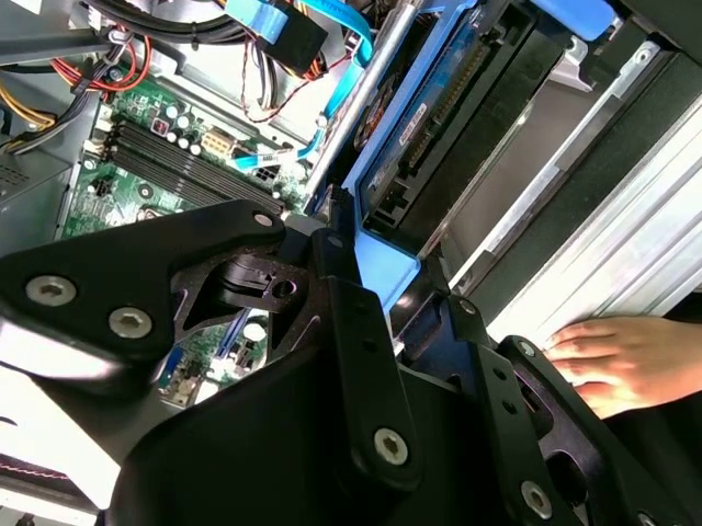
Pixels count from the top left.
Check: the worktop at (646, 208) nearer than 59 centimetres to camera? yes
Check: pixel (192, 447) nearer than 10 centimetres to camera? yes
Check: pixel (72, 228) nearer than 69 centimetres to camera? yes
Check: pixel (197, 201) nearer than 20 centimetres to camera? no
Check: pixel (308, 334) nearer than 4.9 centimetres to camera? no
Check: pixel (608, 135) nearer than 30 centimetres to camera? yes
